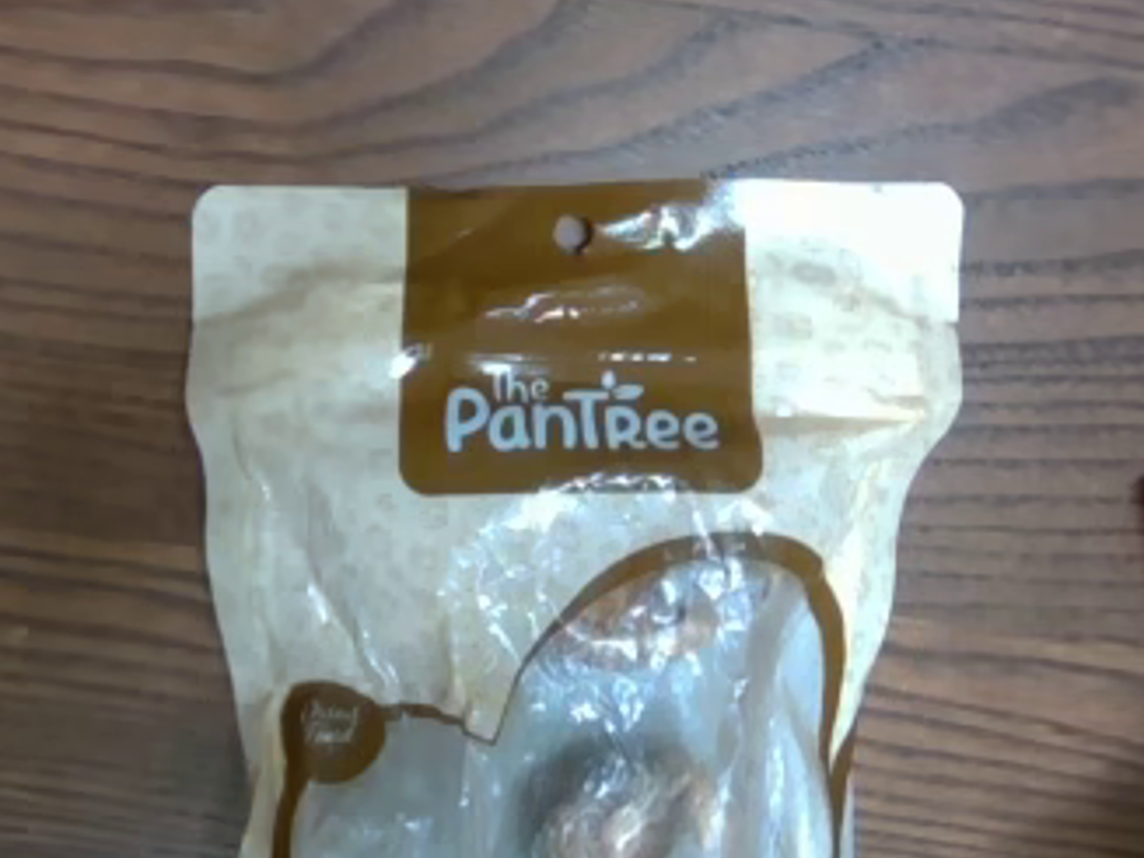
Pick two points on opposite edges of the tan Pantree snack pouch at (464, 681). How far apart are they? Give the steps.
Real size ≈ 13.3 cm
Opposite edges: (232, 681), (862, 681)
Size in the image = 862 - 232 = 630 px
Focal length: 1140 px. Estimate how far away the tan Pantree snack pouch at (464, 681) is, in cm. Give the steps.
Depth = focal length · real size / size in the image = 1140 · 13.3 / 630 = 24.1 cm
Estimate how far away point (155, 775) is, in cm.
25.0
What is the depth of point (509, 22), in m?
0.228
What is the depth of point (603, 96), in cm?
23.1
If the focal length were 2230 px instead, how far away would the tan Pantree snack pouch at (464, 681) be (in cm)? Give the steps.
Depth = focal length · real size / size in the image = 2230 · 13.3 / 630 = 47.1 cm
